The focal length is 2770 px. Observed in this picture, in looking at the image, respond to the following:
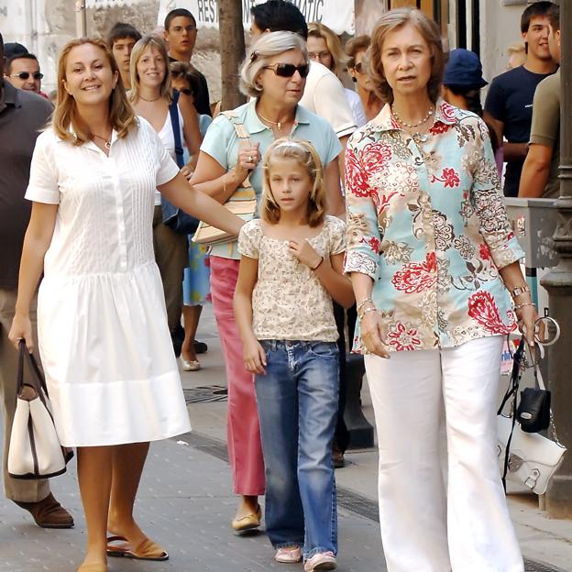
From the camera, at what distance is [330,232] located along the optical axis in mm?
10399

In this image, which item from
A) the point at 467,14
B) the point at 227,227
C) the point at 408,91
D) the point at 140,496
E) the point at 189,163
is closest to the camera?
the point at 408,91

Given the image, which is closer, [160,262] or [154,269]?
[154,269]

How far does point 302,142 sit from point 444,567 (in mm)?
1951

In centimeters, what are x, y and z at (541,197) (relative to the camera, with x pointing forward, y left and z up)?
(1366, -126, 44)

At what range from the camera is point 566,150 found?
37.6ft

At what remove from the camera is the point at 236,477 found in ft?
37.0

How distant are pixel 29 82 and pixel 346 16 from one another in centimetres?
660

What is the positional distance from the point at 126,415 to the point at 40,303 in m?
0.53

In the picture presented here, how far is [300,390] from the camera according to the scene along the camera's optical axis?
408 inches

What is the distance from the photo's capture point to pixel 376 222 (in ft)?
29.7

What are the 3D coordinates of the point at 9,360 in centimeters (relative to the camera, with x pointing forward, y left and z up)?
(1161, 116, -31)

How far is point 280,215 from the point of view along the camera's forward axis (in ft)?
34.3

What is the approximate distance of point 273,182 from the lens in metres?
10.4

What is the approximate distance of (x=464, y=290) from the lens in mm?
8961

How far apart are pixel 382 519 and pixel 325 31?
7276 mm

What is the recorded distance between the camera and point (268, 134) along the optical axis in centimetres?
1120

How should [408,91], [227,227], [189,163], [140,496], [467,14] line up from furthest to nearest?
[467,14], [189,163], [140,496], [227,227], [408,91]

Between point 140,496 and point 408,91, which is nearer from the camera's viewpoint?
point 408,91

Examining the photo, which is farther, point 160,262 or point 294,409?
point 160,262

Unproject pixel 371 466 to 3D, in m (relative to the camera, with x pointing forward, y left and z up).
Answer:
(13.61, -0.42, -0.89)

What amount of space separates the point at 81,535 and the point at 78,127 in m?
2.09

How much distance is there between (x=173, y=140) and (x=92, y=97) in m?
7.81
